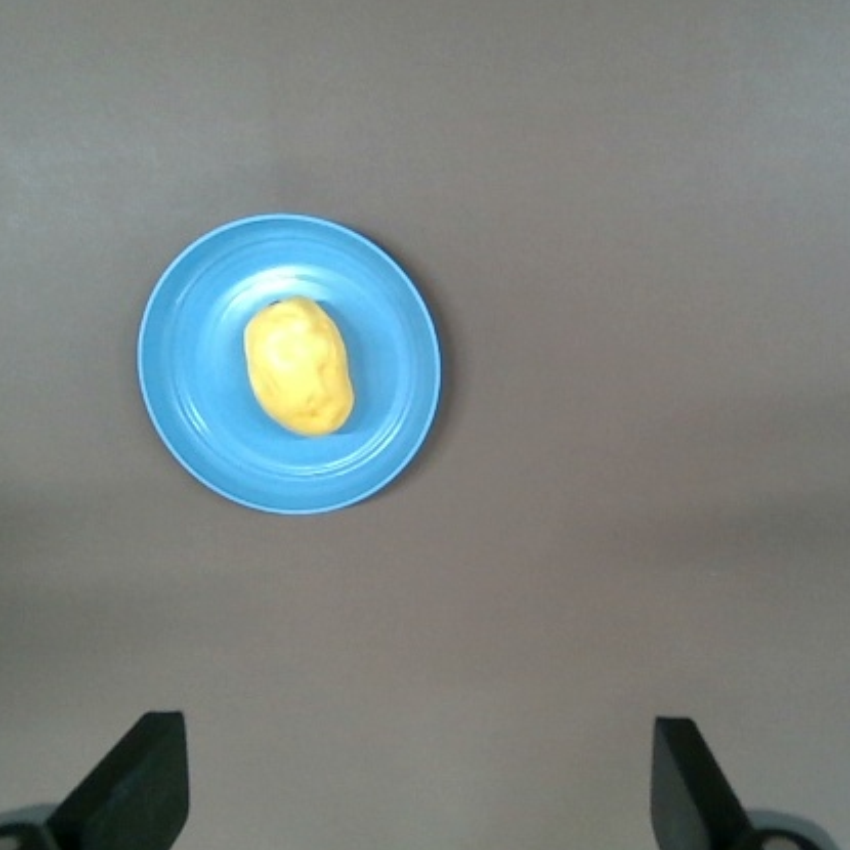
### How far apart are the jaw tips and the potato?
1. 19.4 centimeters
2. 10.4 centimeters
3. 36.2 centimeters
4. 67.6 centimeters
3

